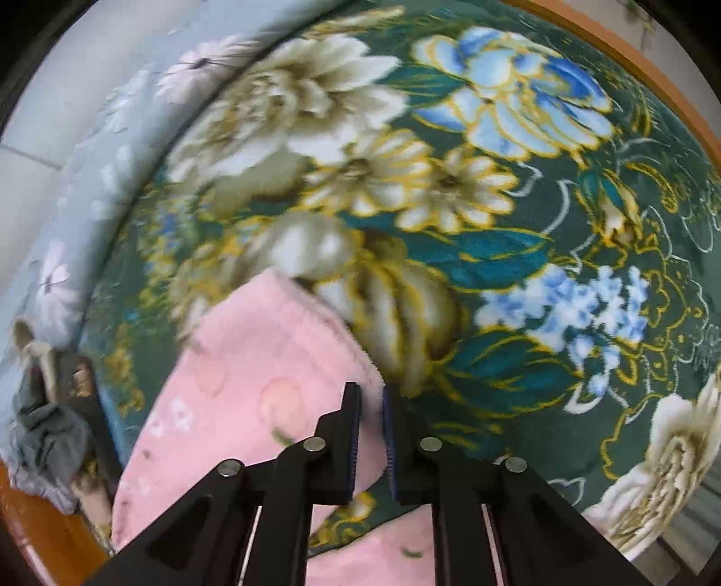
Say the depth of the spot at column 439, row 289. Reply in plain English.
Somewhere near 16 centimeters.
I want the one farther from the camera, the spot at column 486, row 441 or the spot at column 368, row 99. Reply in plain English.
the spot at column 368, row 99
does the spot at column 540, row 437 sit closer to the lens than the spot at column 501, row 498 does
No
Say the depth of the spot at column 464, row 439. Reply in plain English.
15 centimeters from the camera.
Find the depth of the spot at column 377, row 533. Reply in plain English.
Looks like 15 centimeters.
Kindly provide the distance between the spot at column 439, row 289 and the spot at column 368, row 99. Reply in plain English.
Roughly 17 centimeters in a straight line.
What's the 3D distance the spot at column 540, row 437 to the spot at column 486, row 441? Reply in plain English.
Roughly 4 centimeters in a straight line.
